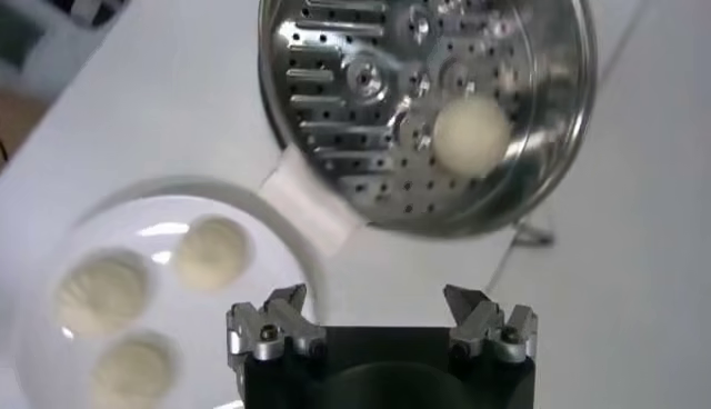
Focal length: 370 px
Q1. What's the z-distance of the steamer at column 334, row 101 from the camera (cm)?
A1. 33.7 centimetres.

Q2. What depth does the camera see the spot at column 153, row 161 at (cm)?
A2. 43.2 centimetres.

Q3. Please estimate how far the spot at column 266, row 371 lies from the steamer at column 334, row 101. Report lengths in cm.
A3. 25.6 centimetres.

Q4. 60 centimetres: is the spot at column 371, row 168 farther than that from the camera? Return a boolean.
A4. False

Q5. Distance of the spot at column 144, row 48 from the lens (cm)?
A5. 42.7 centimetres.

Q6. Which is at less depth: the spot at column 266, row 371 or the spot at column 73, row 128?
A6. The spot at column 266, row 371.

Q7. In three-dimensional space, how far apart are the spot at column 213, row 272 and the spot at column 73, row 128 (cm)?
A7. 22.5 centimetres.

